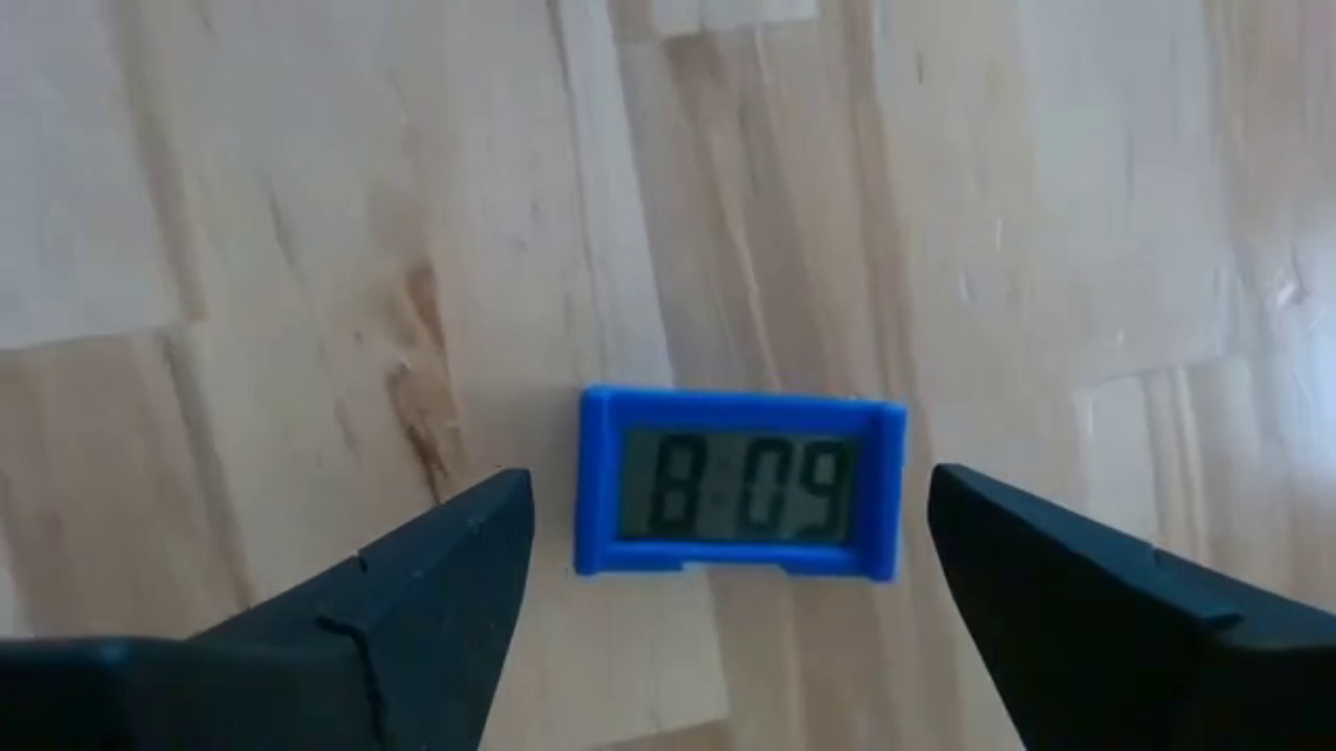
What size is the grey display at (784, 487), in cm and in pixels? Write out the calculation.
Actual size: about 6.3 cm
Endpoints: (578, 480), (901, 492)
Size in pixels = sqrt((901 - 578)^2 + (492 - 480)^2) = 323 px
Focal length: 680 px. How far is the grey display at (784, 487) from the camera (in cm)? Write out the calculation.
Distance from the camera = focal length * actual size / size in pixels = 680 * 6.3 / 323 = 13.3 cm
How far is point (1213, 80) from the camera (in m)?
0.15
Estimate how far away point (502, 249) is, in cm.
13.9
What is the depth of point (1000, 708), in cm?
15.3
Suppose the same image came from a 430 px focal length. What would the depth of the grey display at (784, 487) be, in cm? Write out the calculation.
Distance from the camera = focal length * actual size / size in pixels = 430 * 6.3 / 323 = 8.4 cm
